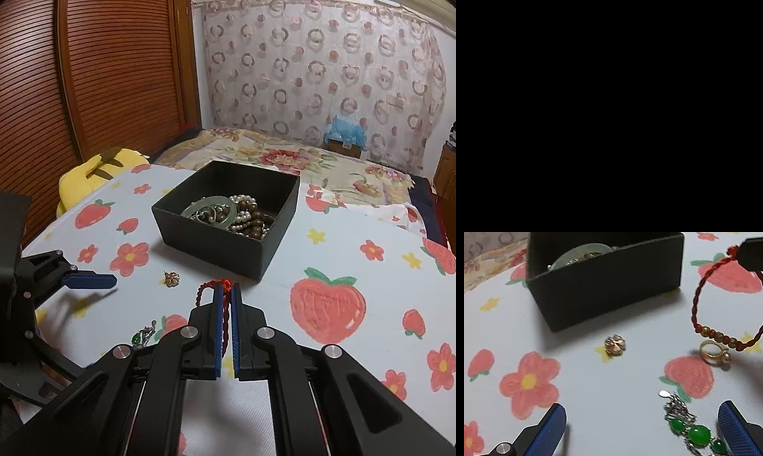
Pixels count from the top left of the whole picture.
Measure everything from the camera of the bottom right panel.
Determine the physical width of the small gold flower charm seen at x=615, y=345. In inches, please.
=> It measures about 0.6 in.
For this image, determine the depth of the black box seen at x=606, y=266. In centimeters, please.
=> 14.4 cm or so.
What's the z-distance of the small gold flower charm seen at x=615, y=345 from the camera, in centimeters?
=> It's roughly 15.4 cm from the lens.
